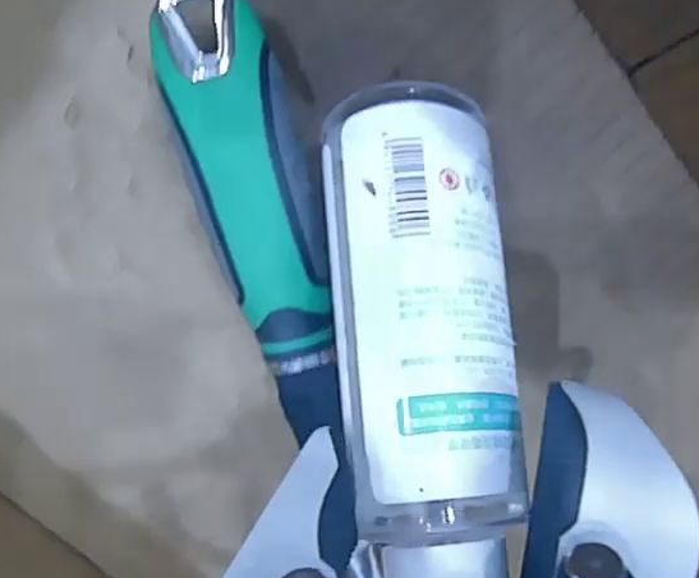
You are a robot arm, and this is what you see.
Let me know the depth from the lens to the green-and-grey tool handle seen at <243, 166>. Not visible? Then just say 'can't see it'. 0.159 meters.
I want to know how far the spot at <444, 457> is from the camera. 0.100 meters.
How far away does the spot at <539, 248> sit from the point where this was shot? 0.183 meters.
